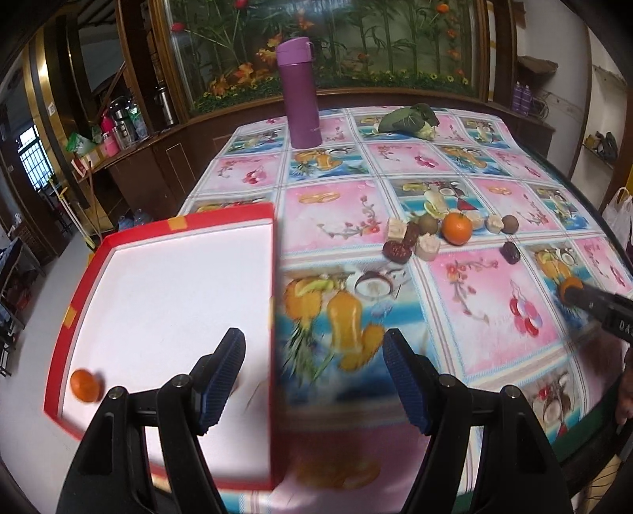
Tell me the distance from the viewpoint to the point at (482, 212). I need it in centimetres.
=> ~25.9 centimetres
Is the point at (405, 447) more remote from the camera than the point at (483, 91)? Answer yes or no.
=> no
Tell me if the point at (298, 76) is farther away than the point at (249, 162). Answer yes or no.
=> no
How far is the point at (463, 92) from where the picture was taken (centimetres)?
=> ~95.5 centimetres
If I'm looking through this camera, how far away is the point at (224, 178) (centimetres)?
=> ~37.7 centimetres
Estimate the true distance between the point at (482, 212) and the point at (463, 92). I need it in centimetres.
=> ~135.5 centimetres
